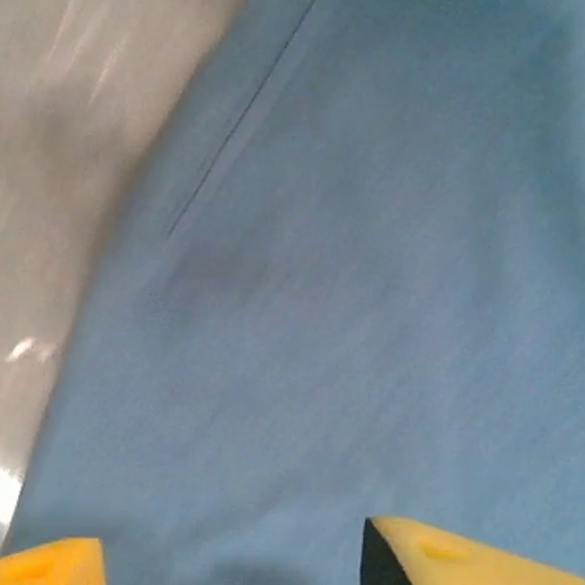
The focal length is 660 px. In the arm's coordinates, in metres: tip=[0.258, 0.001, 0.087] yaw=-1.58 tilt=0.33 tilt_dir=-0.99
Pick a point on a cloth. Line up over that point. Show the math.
Cloth: pixel (434, 267)
Spot straight below the gripper: (148, 365)
Offset right in the image ~ 0.080 m
Offset up in the image ~ 0.020 m
Image right, in the arm's axes = (cos(yaw), sin(yaw)) = (cos(-1.58), sin(-1.58)) = (-0.009, -1.000)
Image up, in the arm's axes = (-sin(yaw), cos(yaw)) = (1.000, -0.009)
Move = offset right * image right + offset up * image up = 0.080 * (-0.009, -1.000) + 0.020 * (1.000, -0.009) = (0.019, -0.080) m
Goal = tip + move = (0.258, 0.001) + (0.019, -0.080) = (0.277, -0.079) m
Length of the move = sqrt(0.019**2 + (-0.080)**2) = 0.082 m
Lined up to begin with (within 0.02 m)? 0.082 >= 0.02, so no
